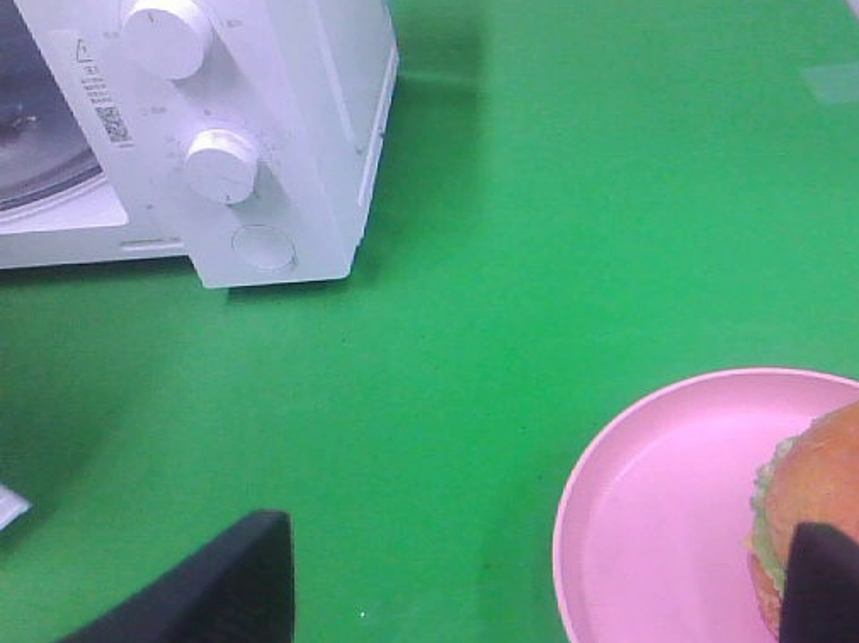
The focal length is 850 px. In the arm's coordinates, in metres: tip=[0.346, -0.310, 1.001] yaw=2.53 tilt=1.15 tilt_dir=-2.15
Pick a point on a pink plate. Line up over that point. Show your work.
Pink plate: pixel (681, 558)
Going straight down, the gripper lands: below the image
Error right in the image ~ 0.050 m
Error up in the image ~ 0.148 m
Image right, in the arm's axes = (cos(yaw), sin(yaw)) = (cos(2.53), sin(2.53)) = (-0.819, 0.574)
Image up, in the arm's axes = (-sin(yaw), cos(yaw)) = (-0.574, -0.819)
Move = error right * image right + error up * image up = 0.050 * (-0.819, 0.574) + 0.148 * (-0.574, -0.819) = (-0.126, -0.093) m
New position = tip + move = (0.346, -0.310) + (-0.126, -0.093) = (0.220, -0.403) m
Length of the move = sqrt((-0.126)**2 + (-0.093)**2) = 0.157 m
Lined up before moving (within 0.02 m)? 0.157 >= 0.02, so no
